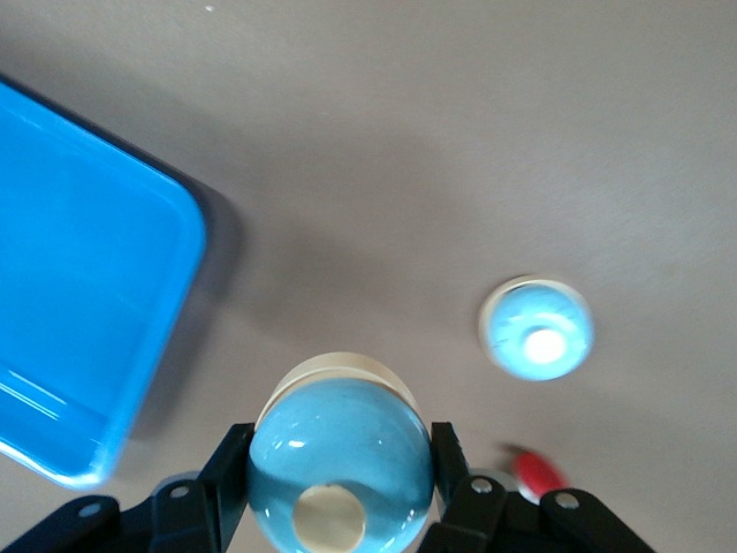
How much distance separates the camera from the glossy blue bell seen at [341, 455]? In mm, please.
119
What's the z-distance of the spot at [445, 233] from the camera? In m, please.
0.286
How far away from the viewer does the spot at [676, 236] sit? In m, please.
0.266
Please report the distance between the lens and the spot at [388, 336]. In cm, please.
30.7
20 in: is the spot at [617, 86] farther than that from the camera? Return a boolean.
False
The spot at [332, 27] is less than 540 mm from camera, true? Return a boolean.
True
